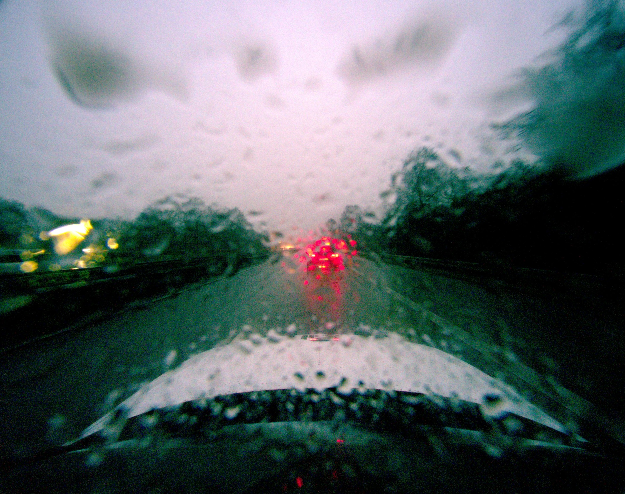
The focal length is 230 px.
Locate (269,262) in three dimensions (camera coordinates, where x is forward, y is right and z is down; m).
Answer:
(47.38, -9.55, 3.39)

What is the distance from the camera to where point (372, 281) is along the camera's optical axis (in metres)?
10.3

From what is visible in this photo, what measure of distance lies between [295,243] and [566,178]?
126 ft

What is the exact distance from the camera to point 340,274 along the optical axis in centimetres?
1164

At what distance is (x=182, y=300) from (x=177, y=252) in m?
5.84

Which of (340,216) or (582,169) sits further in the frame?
(340,216)

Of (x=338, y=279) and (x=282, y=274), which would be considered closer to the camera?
(x=338, y=279)

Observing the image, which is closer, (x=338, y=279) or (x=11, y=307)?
(x=11, y=307)

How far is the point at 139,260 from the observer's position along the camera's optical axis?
916 cm

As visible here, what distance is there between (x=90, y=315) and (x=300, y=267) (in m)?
7.64

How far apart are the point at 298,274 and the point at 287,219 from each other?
3702 cm

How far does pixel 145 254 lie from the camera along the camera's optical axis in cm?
937

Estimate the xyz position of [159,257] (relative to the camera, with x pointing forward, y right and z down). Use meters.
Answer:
(10.52, -7.08, 0.53)

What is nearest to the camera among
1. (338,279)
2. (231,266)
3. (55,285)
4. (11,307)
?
(11,307)

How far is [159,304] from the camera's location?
247 inches

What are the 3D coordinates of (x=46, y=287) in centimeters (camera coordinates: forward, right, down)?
(575, -664, 102)

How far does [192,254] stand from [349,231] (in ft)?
123

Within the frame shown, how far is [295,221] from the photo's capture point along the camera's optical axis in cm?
4792

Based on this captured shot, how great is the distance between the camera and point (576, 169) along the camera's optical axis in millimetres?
18016

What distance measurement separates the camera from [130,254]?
8742mm

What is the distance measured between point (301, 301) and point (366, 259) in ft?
138

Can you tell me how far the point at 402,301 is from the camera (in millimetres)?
6498

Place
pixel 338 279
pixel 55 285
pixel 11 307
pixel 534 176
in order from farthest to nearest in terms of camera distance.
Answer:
pixel 534 176
pixel 338 279
pixel 55 285
pixel 11 307
